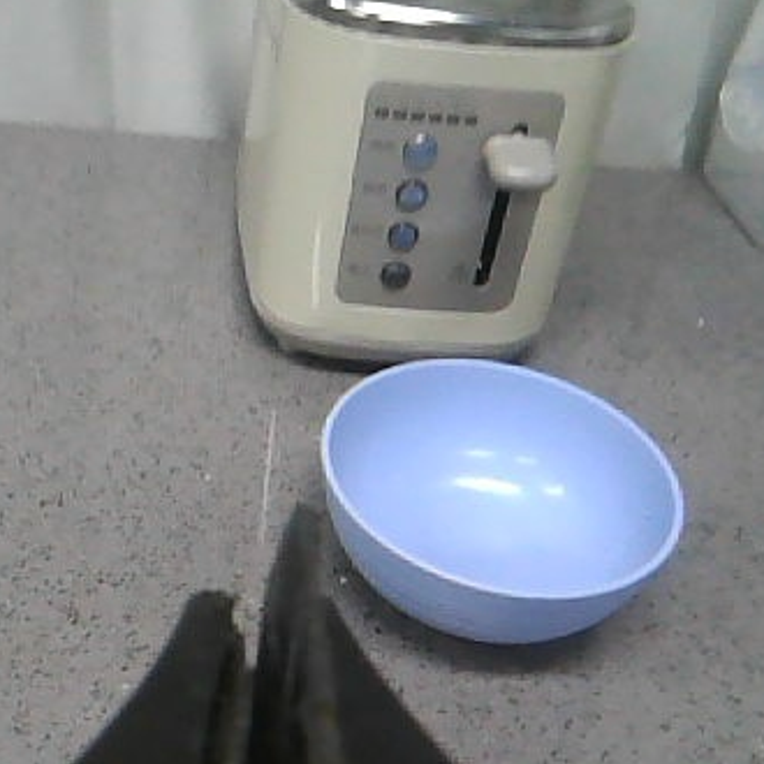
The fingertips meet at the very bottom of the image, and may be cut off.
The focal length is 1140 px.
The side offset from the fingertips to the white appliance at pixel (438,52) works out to 7.0 cm right.
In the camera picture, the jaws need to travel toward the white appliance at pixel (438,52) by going up.
